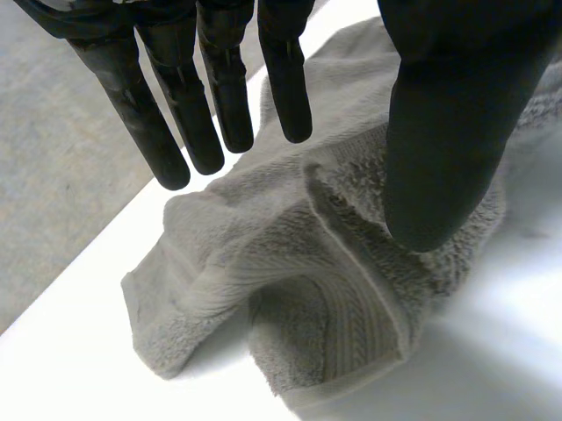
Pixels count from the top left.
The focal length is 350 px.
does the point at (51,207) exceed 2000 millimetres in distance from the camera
no
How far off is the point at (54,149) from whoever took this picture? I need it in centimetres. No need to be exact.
Maybe 62 centimetres.
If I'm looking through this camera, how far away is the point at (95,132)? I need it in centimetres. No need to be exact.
Around 65 centimetres.
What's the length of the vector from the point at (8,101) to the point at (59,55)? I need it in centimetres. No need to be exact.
It comes to 11 centimetres.
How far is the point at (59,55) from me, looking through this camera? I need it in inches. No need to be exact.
Close to 23 inches.
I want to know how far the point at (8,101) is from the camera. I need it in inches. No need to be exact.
Depth: 23 inches.
